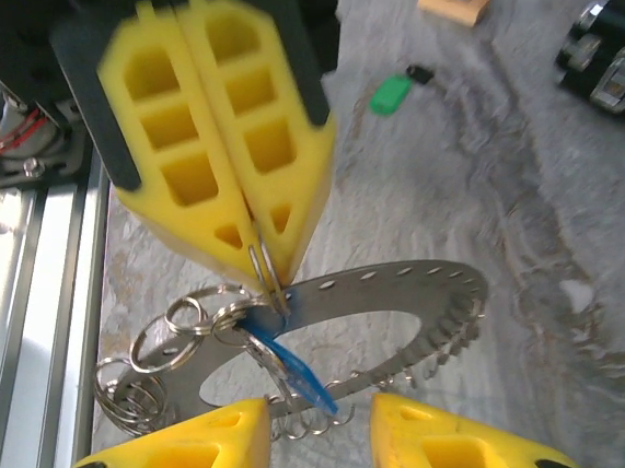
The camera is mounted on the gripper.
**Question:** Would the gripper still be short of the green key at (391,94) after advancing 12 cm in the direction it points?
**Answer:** Yes

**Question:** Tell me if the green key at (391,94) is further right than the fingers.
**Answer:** Yes

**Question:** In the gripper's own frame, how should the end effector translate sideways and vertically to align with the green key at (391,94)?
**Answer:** Right by 6.2 cm, up by 4.2 cm

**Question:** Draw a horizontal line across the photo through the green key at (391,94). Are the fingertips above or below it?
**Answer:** Below

